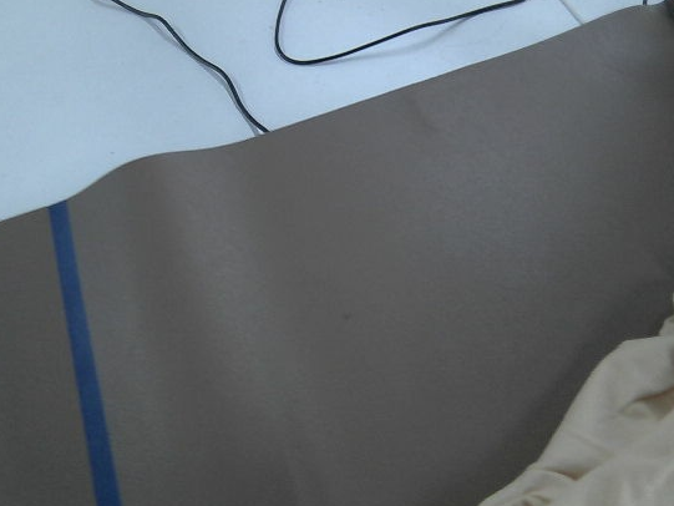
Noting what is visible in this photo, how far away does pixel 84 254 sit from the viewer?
0.953 ft

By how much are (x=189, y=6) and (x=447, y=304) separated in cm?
41.8

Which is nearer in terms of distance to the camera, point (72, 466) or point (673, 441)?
point (673, 441)

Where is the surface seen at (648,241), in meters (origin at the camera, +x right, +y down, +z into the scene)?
(0.145, -0.005, 0.272)

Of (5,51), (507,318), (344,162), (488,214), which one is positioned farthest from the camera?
(5,51)

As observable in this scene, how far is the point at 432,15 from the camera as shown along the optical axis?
51.2cm

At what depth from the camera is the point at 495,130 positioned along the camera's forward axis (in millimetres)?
310

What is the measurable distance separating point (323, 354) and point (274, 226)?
7.2 cm

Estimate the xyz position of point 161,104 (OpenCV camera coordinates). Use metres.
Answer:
(-0.147, -0.124, 0.482)

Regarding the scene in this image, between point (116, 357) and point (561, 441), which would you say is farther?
point (116, 357)

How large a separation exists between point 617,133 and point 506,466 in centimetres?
18.1

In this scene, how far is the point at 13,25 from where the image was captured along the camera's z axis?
0.545 m

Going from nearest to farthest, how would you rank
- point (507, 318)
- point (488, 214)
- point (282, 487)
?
point (282, 487) < point (507, 318) < point (488, 214)

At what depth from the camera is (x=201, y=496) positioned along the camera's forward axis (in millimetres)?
232

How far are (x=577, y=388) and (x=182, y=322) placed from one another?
17.6 centimetres

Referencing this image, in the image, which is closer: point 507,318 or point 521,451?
point 521,451

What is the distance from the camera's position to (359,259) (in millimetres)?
278

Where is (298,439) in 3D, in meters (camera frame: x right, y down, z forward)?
(-0.016, 0.077, 0.240)

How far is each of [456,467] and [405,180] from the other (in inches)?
5.54

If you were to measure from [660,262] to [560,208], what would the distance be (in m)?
0.050

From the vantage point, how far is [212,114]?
47.3 centimetres

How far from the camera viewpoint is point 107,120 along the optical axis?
47.7 centimetres

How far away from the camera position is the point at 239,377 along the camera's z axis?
25.4 centimetres
